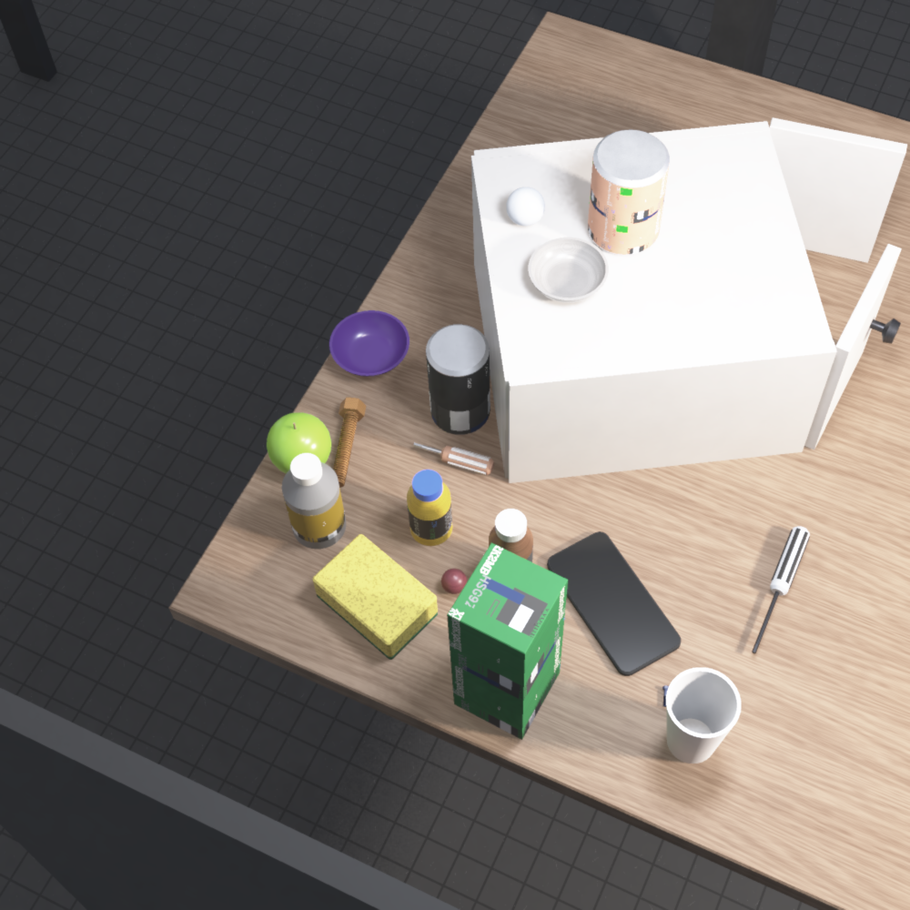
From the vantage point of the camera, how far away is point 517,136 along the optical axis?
1.792 metres

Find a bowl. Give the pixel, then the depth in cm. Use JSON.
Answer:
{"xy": [369, 343], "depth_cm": 162.7}

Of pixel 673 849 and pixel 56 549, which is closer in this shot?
pixel 673 849

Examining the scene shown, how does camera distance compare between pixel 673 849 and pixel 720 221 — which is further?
pixel 673 849

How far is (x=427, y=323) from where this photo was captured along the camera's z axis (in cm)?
164.5

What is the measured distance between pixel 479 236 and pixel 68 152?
5.832 feet

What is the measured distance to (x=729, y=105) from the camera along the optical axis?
5.936ft

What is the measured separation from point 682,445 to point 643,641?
0.218m

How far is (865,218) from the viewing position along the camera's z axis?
1610 mm

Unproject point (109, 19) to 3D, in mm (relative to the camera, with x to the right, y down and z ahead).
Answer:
(-789, -995, 3255)

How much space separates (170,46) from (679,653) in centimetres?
227.1

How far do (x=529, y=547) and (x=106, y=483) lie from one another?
1.412 meters

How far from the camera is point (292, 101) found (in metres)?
3.105

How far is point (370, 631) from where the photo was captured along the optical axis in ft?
4.609

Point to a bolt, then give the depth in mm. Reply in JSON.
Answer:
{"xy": [350, 418], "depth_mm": 1557}

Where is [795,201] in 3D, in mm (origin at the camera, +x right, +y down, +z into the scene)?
(387, -288, 1620)

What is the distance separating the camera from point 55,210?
2.961 metres

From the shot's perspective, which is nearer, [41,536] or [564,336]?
[564,336]

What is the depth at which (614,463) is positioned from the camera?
1.519 meters
